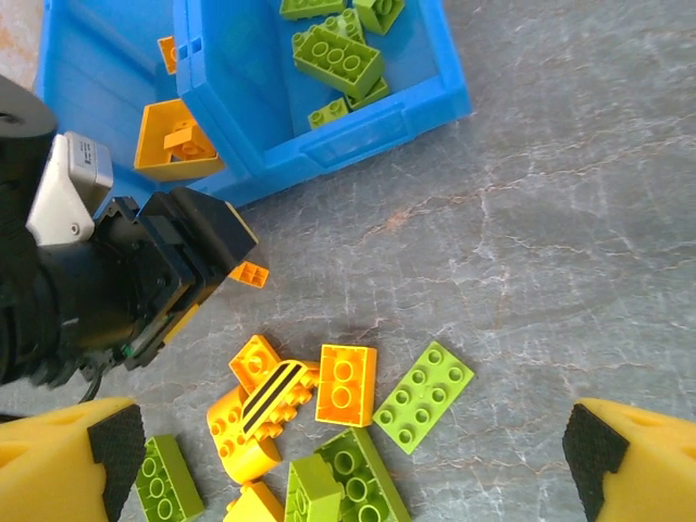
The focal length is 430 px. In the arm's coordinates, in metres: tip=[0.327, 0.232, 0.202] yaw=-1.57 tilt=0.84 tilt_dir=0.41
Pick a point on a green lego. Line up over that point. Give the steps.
Green lego: at (438, 377)
Going straight down, the gripper lands at: (480, 399)
Gap right in the image ≈ -0.022 m
Gap up in the image ≈ 0.013 m
Image right, in the arm's axes = (cos(yaw), sin(yaw)) = (cos(-1.57), sin(-1.57)) = (0.001, -1.000)
Image up, in the arm's axes = (-sin(yaw), cos(yaw)) = (1.000, 0.001)
Move = gap right · image right + gap up · image up = -0.022 · (0.001, -1.000) + 0.013 · (1.000, 0.001) = (0.013, 0.022) m
Goal = tip + move = (0.327, 0.232) + (0.013, 0.022) = (0.340, 0.254) m
Length of the move = √(0.013² + 0.022²) = 0.026 m
Lined up to begin with (within 0.02 m)? 0.026 ≥ 0.02, so no
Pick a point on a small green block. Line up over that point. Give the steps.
Small green block: at (315, 495)
Going straight down, the gripper lands at: (480, 399)
Gap right in the image ≈ -0.082 m
Gap up in the image ≈ -0.048 m
Image right, in the arm's axes = (cos(yaw), sin(yaw)) = (cos(-1.57), sin(-1.57)) = (0.001, -1.000)
Image up, in the arm's axes = (-sin(yaw), cos(yaw)) = (1.000, 0.001)
Move = gap right · image right + gap up · image up = -0.082 · (0.001, -1.000) + (-0.048) · (1.000, 0.001) = (-0.048, 0.082) m
Goal = tip + move = (0.327, 0.232) + (-0.048, 0.082) = (0.279, 0.314) m
Length of the move = √((-0.048)² + 0.082²) = 0.095 m
Lined up to begin with (within 0.02 m)? 0.095 ≥ 0.02, so no
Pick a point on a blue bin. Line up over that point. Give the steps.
Blue bin: at (237, 81)
Going straight down, the gripper lands at: (480, 399)
Gap right in the image ≈ -0.131 m
Gap up in the image ≈ 0.209 m
Image right, in the arm's axes = (cos(yaw), sin(yaw)) = (cos(-1.57), sin(-1.57)) = (0.001, -1.000)
Image up, in the arm's axes = (-sin(yaw), cos(yaw)) = (1.000, 0.001)
Move = gap right · image right + gap up · image up = -0.131 · (0.001, -1.000) + 0.209 · (1.000, 0.001) = (0.209, 0.131) m
Goal = tip + move = (0.327, 0.232) + (0.209, 0.131) = (0.536, 0.363) m
Length of the move = √(0.209² + 0.131²) = 0.247 m
Lined up to begin with (within 0.02 m)? 0.247 ≥ 0.02, so no
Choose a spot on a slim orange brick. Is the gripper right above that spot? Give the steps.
Slim orange brick: at (349, 367)
Going straight down, the gripper lands at: (480, 399)
Gap right in the image ≈ -0.078 m
Gap up in the image ≈ 0.020 m
Image right, in the arm's axes = (cos(yaw), sin(yaw)) = (cos(-1.57), sin(-1.57)) = (0.001, -1.000)
Image up, in the arm's axes = (-sin(yaw), cos(yaw)) = (1.000, 0.001)
Move = gap right · image right + gap up · image up = -0.078 · (0.001, -1.000) + 0.020 · (1.000, 0.001) = (0.020, 0.078) m
Goal = tip + move = (0.327, 0.232) + (0.020, 0.078) = (0.347, 0.310) m
Length of the move = √(0.020² + 0.078²) = 0.081 m
Lined up (within 0.02 m)? 0.081 ≥ 0.02, so no
